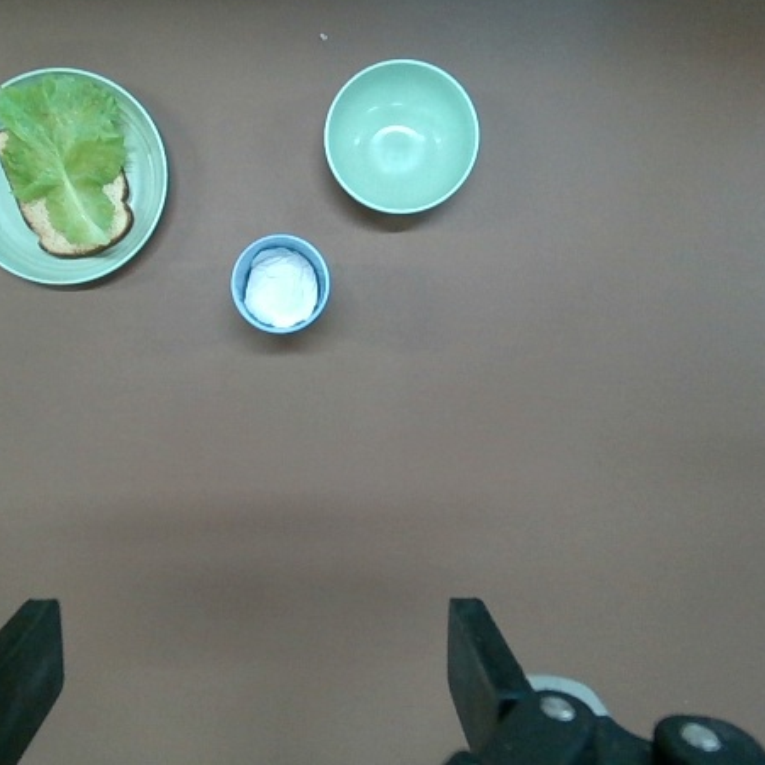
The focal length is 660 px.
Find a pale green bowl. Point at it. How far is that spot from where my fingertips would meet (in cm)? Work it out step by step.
Where the fingertips would meet: at (257, 613), depth ≈ 16.4 cm
Pale green bowl: at (401, 129), depth ≈ 61.2 cm
Ahead = object depth − fingertip depth = 61.2 − 16.4 = 44.8 cm
Right of the fingertips ≈ 10.6 cm
Down from the fingertips ≈ -28.2 cm
Distance = √(ahead² + right² + down²) = √(44.8² + 10.6² + (-28.2)²) = 54.0 cm
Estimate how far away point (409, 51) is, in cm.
62.4
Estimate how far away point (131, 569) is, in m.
0.640
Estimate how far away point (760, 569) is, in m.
0.632
